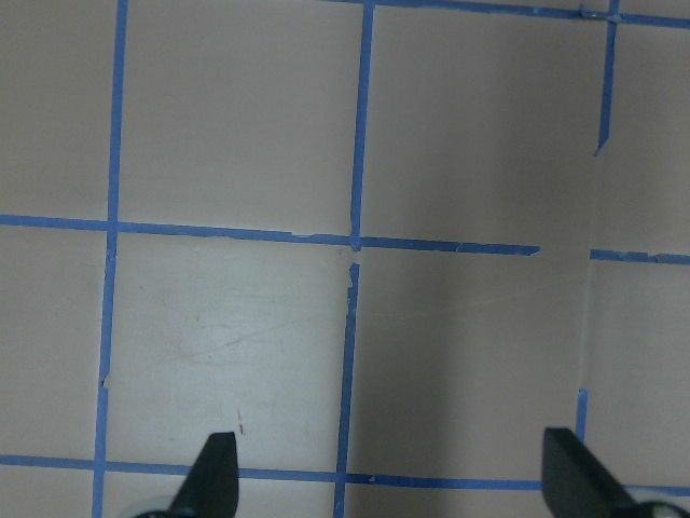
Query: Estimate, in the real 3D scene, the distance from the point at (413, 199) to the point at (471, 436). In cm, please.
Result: 25 cm
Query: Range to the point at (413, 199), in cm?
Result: 49 cm
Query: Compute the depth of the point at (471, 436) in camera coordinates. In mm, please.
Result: 503 mm
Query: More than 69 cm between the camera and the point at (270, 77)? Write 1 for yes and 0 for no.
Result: 0
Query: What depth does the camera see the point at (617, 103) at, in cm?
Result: 50 cm
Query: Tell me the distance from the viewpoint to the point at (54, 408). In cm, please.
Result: 49 cm
